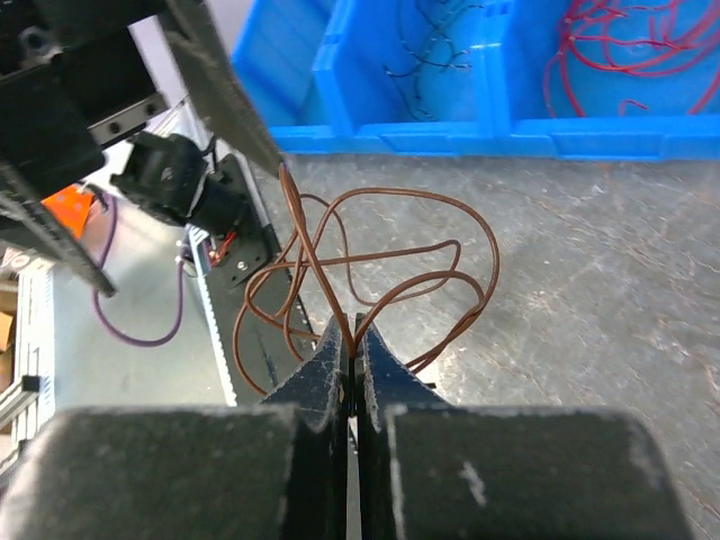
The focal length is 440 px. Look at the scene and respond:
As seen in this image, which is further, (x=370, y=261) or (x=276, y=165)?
(x=370, y=261)

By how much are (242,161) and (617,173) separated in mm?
446

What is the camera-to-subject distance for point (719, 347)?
0.27m

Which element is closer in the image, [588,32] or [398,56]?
[588,32]

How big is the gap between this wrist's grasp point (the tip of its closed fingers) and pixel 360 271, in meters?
0.29

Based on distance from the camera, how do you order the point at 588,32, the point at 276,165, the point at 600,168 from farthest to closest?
1. the point at 588,32
2. the point at 600,168
3. the point at 276,165

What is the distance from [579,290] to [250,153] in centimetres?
25.8

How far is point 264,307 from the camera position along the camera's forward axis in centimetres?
49.1

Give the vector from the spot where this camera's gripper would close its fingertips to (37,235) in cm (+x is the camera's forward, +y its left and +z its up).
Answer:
(2.9, 12.9, 3.3)

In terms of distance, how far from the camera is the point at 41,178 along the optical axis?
193 millimetres

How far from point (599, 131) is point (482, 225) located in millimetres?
116

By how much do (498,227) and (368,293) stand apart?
13.5 centimetres

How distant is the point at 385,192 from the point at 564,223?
17.4 cm

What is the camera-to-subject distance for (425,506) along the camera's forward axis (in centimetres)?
3.0

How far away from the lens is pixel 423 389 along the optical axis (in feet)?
0.28

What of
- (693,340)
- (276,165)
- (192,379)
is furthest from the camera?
(192,379)

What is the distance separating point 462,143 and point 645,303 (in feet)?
0.60

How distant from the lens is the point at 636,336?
0.30 metres

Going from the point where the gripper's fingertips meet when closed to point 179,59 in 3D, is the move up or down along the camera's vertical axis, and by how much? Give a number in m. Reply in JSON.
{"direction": "up", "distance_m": 0.112}

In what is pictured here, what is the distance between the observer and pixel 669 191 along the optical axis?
0.31 metres

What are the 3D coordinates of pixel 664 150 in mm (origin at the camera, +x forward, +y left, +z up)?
(288, -203, 80)

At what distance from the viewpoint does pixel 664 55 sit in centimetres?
33.8

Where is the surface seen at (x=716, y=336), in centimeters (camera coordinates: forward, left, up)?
(27.5, -22.7, -4.2)

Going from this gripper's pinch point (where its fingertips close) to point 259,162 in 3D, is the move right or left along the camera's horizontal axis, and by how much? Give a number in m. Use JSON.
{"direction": "left", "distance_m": 0.043}

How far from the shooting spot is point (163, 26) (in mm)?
185

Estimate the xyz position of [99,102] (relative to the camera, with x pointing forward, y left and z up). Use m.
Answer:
(0.207, 0.123, 0.080)

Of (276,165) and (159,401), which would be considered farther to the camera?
(159,401)
